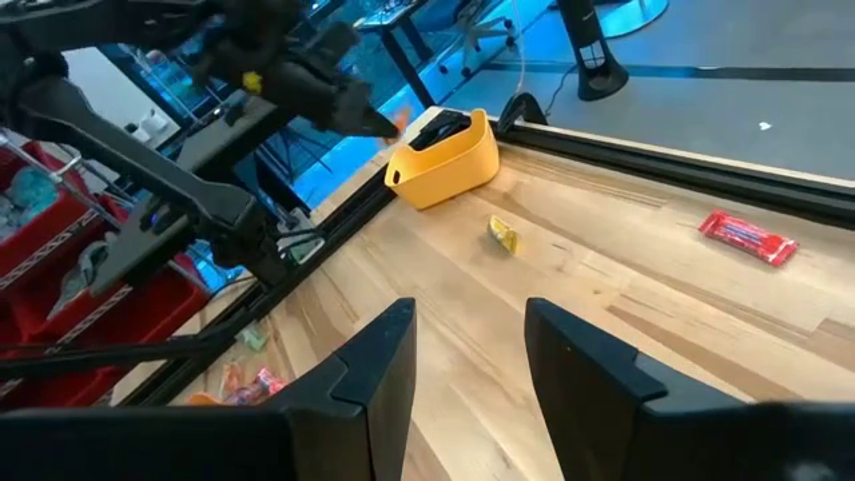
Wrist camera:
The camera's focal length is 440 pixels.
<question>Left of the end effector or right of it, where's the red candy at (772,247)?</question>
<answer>right</answer>
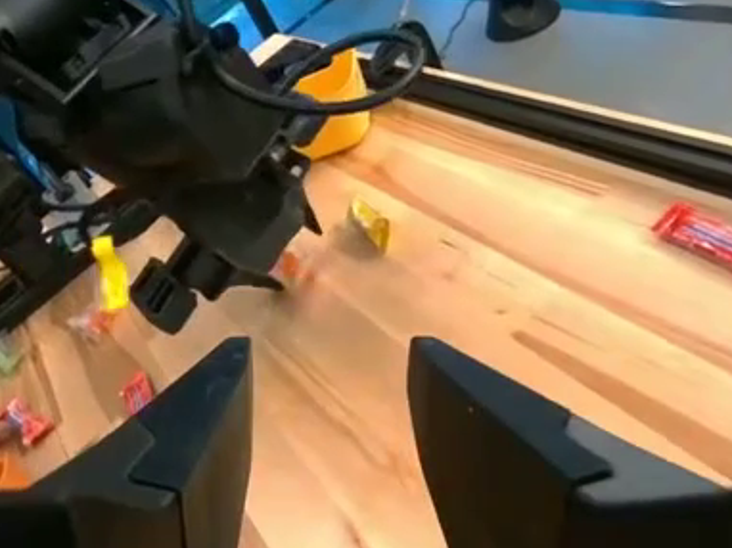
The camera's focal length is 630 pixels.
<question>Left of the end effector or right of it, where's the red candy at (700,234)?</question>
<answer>right</answer>
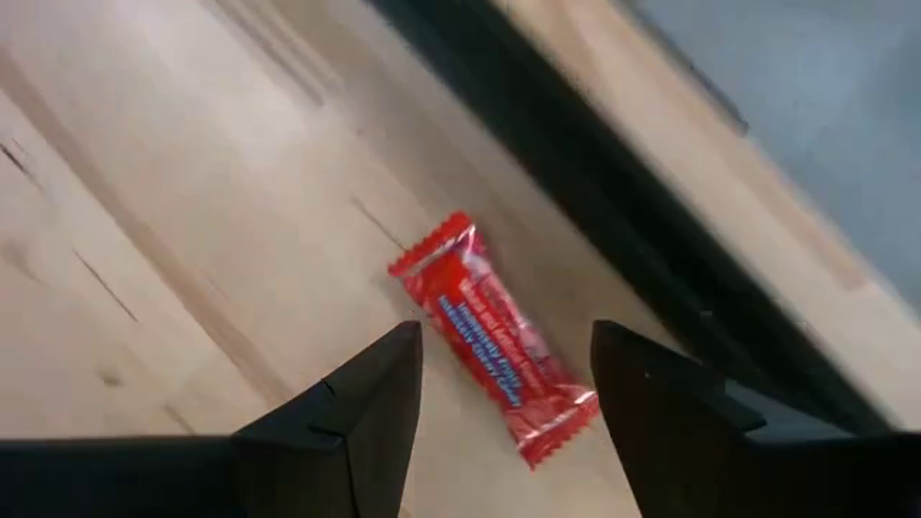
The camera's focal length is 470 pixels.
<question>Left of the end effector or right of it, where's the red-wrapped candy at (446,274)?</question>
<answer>left</answer>
